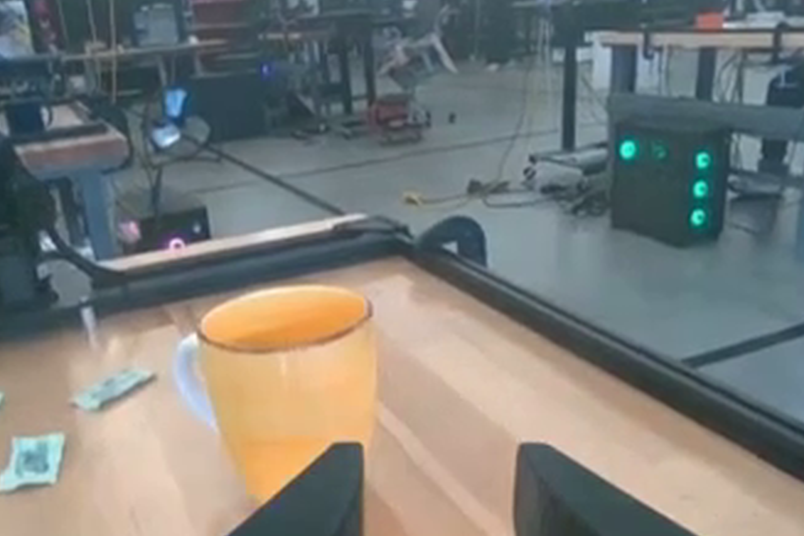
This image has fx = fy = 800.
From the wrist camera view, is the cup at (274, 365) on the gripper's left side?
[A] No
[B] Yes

[B]

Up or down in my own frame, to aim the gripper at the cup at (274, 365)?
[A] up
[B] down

[B]

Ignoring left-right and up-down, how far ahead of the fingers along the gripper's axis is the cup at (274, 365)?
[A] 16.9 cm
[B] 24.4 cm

[B]

